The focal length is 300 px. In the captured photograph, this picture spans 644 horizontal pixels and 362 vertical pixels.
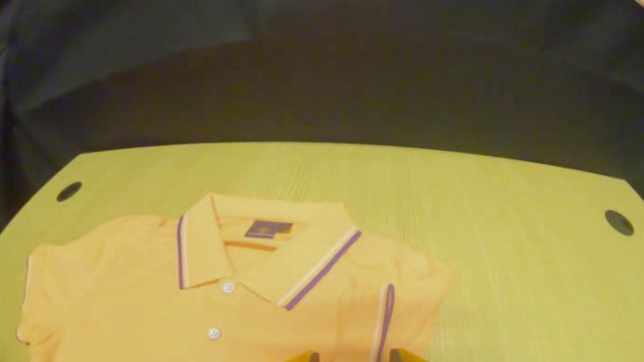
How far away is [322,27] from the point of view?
0.305m

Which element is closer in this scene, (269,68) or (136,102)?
(269,68)

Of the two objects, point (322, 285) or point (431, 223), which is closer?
point (322, 285)

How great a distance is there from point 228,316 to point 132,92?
423 mm

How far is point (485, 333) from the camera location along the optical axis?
16.0 centimetres

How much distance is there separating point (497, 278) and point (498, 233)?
6.2 centimetres

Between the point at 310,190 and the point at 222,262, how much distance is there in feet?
0.442

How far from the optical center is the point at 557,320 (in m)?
0.154

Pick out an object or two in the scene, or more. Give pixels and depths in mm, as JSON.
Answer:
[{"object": "pale wooden bench", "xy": [547, 278], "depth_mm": 192}, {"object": "shirt", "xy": [175, 333], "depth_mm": 170}]

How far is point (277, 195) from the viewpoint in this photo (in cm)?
31.8

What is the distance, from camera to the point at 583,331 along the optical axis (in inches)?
5.40

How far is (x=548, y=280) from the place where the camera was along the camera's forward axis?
190 mm

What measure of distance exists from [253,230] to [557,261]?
296 mm

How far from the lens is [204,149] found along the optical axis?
43.1cm

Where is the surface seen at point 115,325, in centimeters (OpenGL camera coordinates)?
(-17.4, -11.9, -16.8)

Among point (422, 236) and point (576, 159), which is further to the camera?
point (576, 159)

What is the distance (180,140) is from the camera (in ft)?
1.481

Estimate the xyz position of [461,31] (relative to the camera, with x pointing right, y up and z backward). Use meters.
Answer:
(0.151, 0.206, -0.275)
